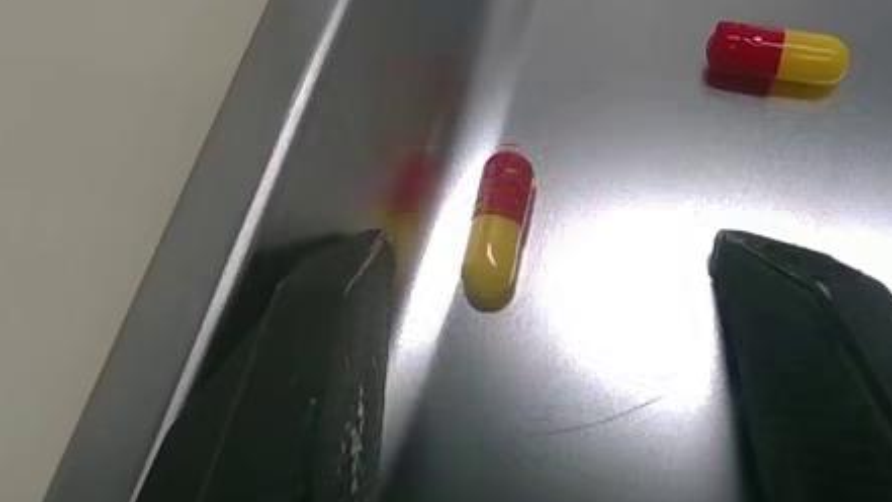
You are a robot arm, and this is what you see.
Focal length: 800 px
Input: Tell me the actual length of the red-yellow capsule at [504, 207]. Tell me briefly.
Output: It's 23 millimeters long.
Input: How far into the scene is the red-yellow capsule at [504, 207], counting from the camera? Tell me briefly.
Output: I'd say 108 millimeters.
